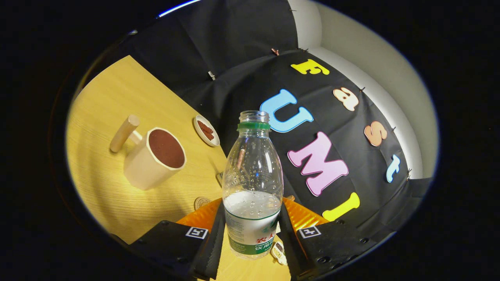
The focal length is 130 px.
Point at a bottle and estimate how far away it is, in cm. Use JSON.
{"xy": [252, 183], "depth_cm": 10.0}
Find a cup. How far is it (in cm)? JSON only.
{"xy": [155, 158], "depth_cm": 13.3}
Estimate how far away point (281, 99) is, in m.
0.881
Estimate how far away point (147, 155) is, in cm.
12.9
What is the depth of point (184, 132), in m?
0.468
